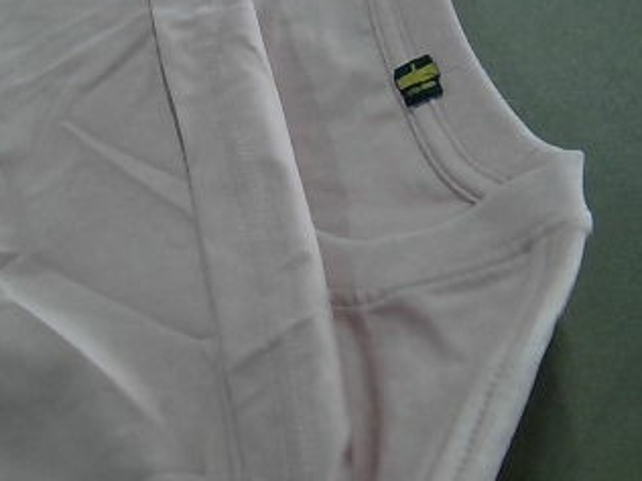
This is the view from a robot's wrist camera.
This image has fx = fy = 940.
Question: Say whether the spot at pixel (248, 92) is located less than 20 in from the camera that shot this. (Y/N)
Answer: Y

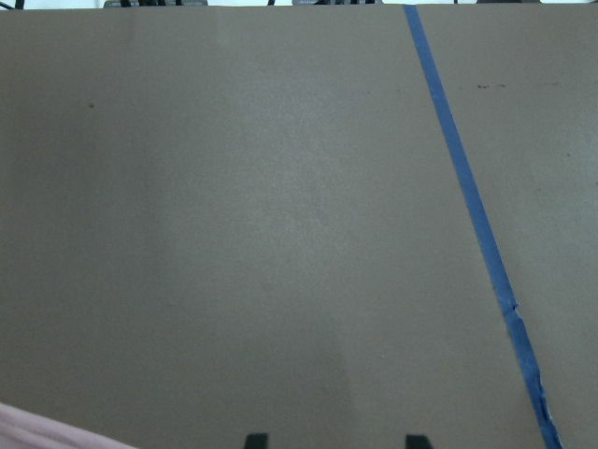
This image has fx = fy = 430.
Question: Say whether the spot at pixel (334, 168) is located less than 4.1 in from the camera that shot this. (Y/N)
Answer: N

